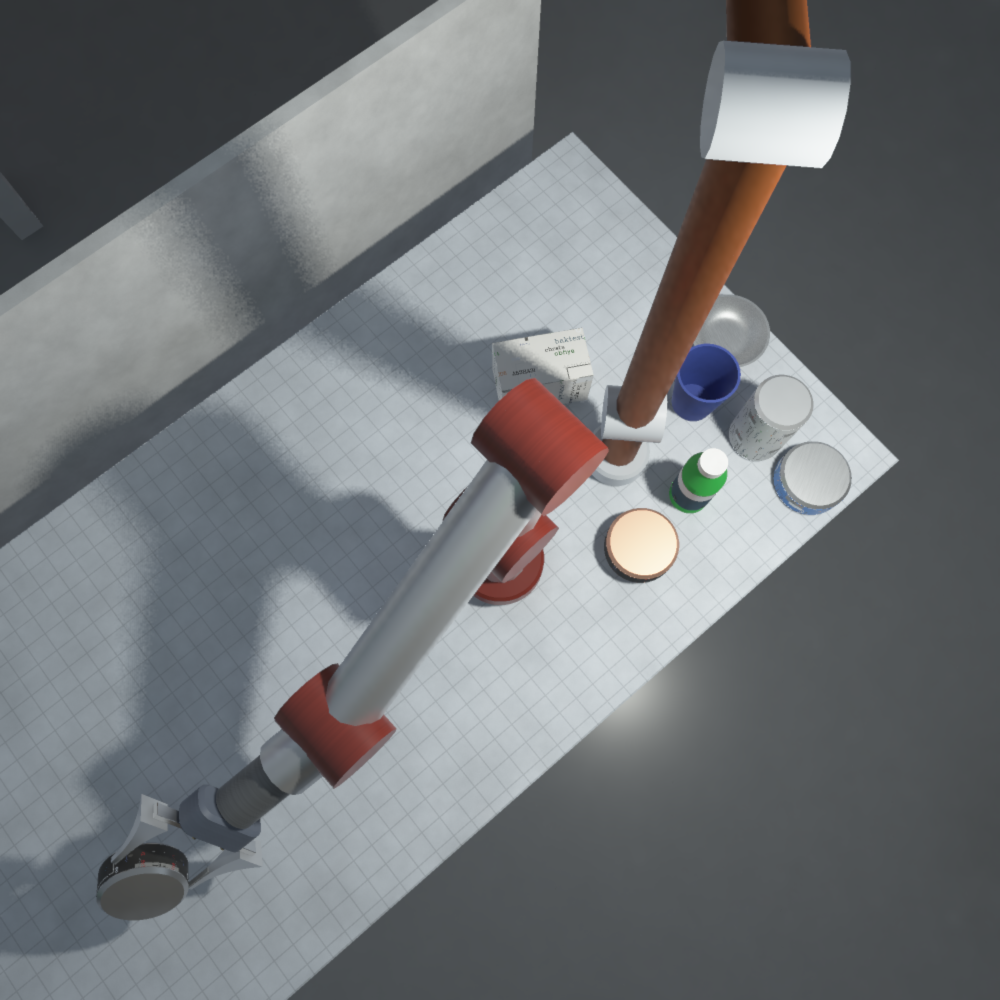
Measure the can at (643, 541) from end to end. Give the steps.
Physical size ≈ 8.9 cm
Opposite edges: (614, 571), (667, 518)
Size in pixels = √((667 - 614)² + (571 - 518)²) = 75 px
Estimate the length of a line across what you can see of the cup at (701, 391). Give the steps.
Physical size ≈ 9.5 cm
Opposite edges: (687, 420), (723, 348)
Size in pixels = √((723 - 687)² + (420 - 348)²) = 80 px
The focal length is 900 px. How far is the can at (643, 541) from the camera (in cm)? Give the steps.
Distance from the camera = focal length × physical size / size in pixels = 900 × 8.9 / 75 = 106.8 cm
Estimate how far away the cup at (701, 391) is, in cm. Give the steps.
Distance from the camera = focal length × physical size / size in pixels = 900 × 9.5 / 80 = 106.9 cm
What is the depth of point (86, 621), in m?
1.053
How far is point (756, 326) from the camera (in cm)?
113.9
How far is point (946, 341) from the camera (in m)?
1.839
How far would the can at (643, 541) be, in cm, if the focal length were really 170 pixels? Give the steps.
Distance from the camera = focal length × physical size / size in pixels = 170 × 8.9 / 75 = 20.2 cm
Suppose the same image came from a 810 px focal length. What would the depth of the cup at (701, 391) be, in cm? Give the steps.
Distance from the camera = focal length × physical size / size in pixels = 810 × 9.5 / 80 = 96.2 cm
